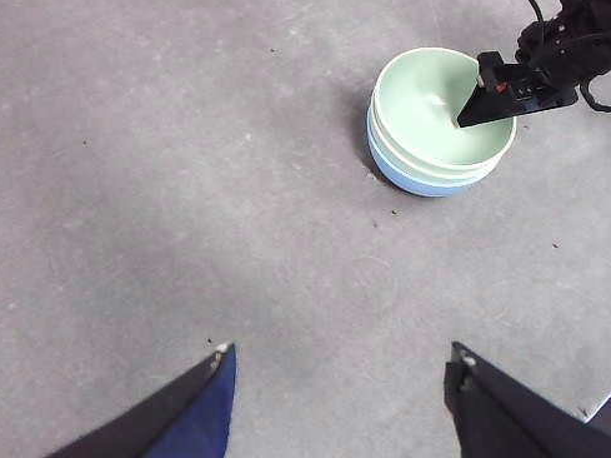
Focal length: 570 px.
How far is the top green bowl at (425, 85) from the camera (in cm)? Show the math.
True span ≈ 13.5 cm
Edges: (402, 54), (477, 166)
Span in the image = √((477 - 402)² + (166 - 54)²) = 135 px
Distance from the camera = focal length × true span / span in the image = 570 × 13.5 / 135 = 57.0 cm
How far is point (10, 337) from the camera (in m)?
0.47
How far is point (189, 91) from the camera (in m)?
0.61
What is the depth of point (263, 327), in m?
0.50
